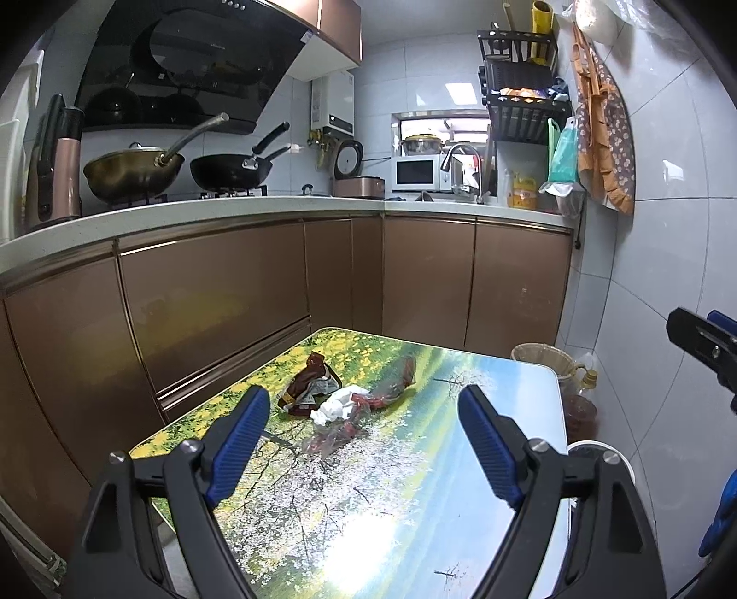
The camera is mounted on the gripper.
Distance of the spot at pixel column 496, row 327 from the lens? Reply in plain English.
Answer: 1.228 metres from the camera.
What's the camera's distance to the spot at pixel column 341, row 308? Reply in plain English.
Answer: The camera is 1.109 metres from the spot at pixel column 341, row 308.
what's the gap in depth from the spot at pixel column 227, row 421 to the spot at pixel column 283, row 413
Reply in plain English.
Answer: Roughly 0.338 metres farther from the camera.
